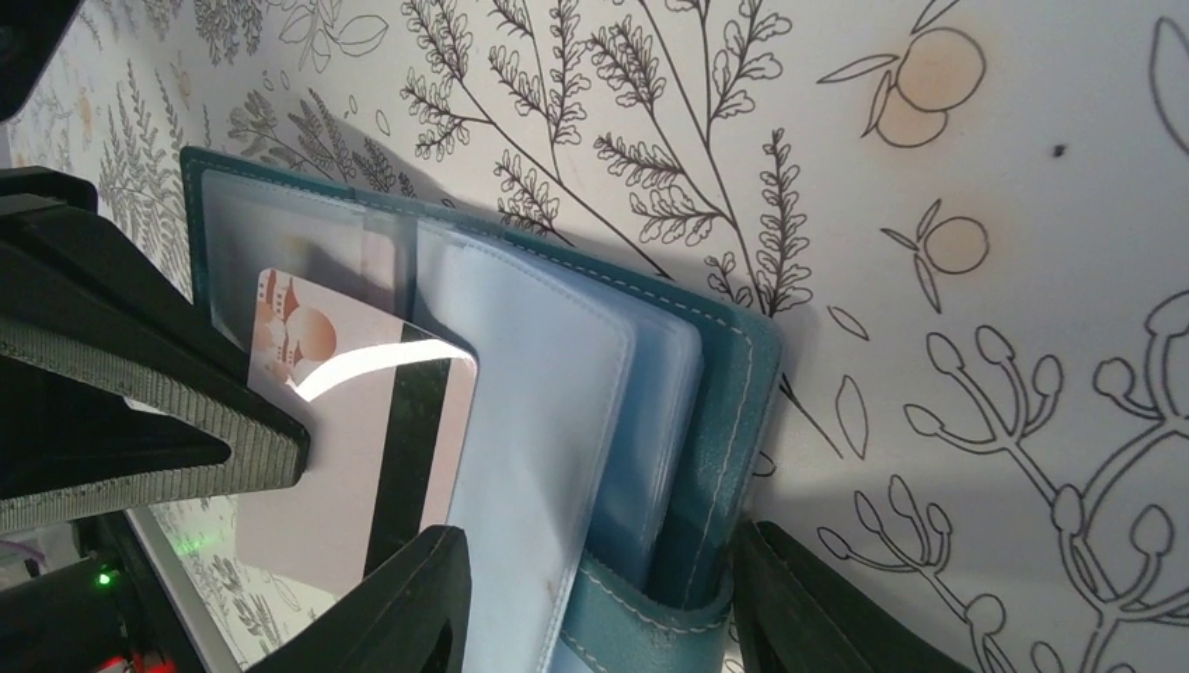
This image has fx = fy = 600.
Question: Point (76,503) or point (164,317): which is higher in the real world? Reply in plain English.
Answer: It's point (76,503).

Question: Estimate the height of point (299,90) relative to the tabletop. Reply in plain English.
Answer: Its height is 0.0 cm.

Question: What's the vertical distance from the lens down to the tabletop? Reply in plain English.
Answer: The camera is at 8.4 cm.

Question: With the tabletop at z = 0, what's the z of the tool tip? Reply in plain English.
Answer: The tips are 1.6 cm up.

